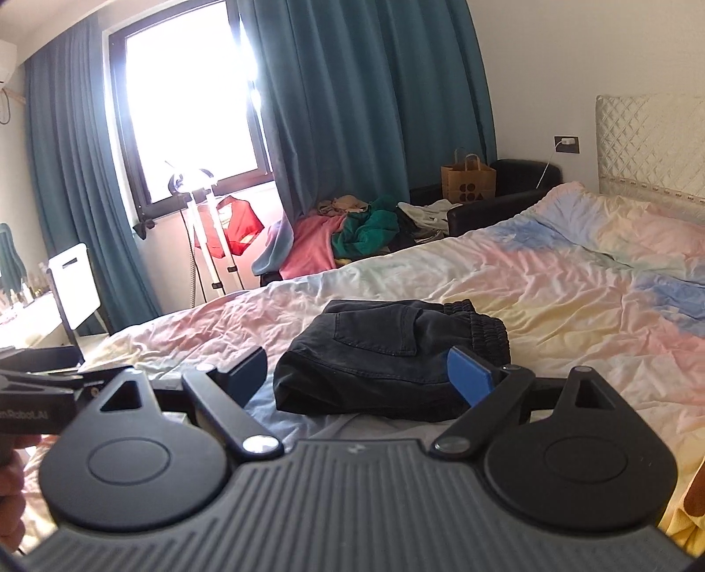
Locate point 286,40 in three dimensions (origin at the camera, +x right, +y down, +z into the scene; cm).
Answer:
(-41.9, -132.4, 146.5)

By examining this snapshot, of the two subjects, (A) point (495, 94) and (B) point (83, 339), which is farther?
(A) point (495, 94)

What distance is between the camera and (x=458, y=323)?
448 millimetres

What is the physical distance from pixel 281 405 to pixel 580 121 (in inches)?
67.38

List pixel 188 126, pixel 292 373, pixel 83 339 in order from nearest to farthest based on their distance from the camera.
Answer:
pixel 292 373
pixel 83 339
pixel 188 126

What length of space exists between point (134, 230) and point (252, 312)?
1.575 m

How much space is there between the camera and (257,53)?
1.418 m

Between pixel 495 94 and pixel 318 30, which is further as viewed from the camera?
pixel 495 94

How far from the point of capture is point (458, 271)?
0.810 meters

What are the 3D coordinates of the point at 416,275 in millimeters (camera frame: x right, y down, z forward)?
(141, -2, 835)

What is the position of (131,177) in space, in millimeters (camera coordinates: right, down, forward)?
(-1529, -658, 1736)

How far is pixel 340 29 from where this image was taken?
1517mm

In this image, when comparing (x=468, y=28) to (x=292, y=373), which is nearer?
(x=292, y=373)

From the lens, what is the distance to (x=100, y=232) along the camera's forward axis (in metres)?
1.607

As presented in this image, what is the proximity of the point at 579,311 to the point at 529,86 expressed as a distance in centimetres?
157.7

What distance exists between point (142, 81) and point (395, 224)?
195.3 centimetres

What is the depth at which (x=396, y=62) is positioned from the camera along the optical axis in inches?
67.14

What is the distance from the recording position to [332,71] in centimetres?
163.5

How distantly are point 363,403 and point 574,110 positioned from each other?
5.450 ft

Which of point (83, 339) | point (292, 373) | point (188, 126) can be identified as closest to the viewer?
point (292, 373)

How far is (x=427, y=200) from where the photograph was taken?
1998 millimetres

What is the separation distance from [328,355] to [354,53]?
1830 millimetres

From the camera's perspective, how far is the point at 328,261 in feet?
4.805
